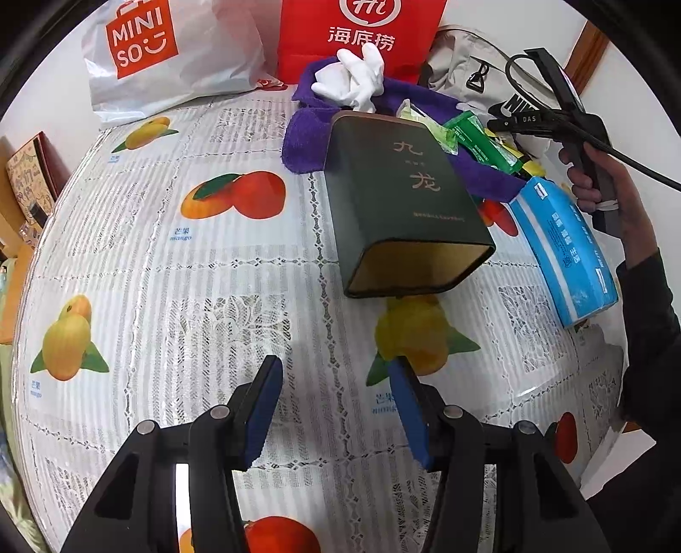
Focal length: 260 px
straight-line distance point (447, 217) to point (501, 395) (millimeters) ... 128
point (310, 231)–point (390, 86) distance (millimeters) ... 295
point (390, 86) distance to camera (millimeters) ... 282
